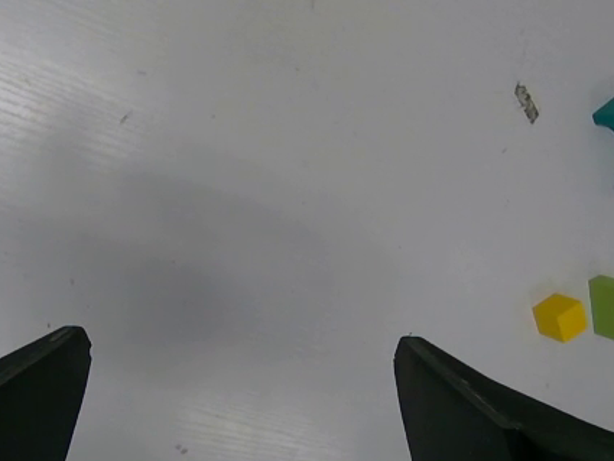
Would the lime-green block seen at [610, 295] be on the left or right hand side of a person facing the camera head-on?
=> left
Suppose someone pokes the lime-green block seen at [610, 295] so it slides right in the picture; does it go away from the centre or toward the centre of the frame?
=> away from the centre
